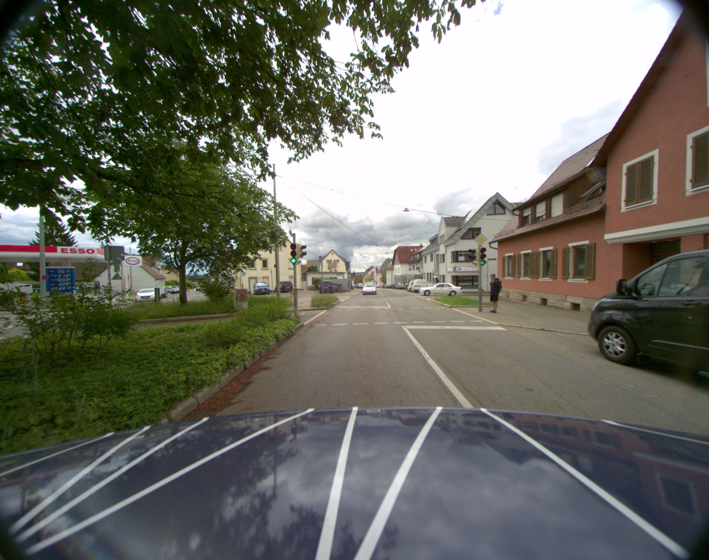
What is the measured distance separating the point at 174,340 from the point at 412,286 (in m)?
34.0

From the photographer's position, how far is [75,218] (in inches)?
169

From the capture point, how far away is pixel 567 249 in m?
12.0

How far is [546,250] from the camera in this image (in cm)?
1355

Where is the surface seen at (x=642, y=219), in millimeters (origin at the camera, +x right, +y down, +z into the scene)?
(9433, -2059, 8185)

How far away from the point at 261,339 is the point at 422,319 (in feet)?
22.3

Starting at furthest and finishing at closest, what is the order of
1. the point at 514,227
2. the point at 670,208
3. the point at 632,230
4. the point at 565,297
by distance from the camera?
the point at 514,227
the point at 565,297
the point at 632,230
the point at 670,208

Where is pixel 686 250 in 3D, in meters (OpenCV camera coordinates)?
(9.52, -0.92, 7.17)

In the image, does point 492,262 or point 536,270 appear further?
point 492,262

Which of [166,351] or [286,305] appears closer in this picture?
[166,351]

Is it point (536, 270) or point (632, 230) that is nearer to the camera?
point (632, 230)

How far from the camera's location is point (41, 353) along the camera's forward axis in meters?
4.50

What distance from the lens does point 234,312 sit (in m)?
11.5

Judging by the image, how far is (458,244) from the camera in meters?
30.3

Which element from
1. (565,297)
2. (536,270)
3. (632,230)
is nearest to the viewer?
(632,230)

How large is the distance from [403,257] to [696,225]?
70.7 metres

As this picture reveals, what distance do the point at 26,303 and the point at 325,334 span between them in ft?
19.2

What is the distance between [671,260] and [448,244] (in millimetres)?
24510

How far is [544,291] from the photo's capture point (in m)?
13.7

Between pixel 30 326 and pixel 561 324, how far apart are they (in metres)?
13.4

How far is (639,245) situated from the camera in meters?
8.62

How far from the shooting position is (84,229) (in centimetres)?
464

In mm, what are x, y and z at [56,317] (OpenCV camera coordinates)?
(-5091, 582, 4235)
